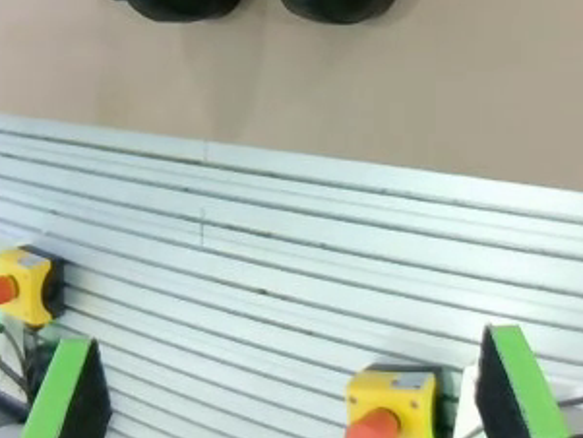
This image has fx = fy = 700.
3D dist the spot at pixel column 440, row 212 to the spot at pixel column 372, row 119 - 162 millimeters
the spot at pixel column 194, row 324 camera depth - 764 millimeters
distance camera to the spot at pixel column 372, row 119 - 466 millimeters
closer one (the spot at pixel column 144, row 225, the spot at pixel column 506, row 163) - The spot at pixel column 506, row 163
